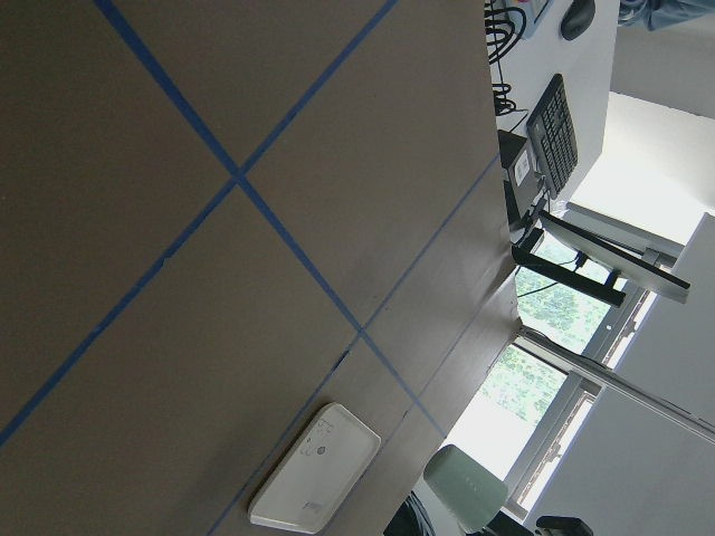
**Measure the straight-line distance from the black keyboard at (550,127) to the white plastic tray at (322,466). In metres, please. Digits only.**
0.934

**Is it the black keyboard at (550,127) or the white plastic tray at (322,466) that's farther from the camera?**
black keyboard

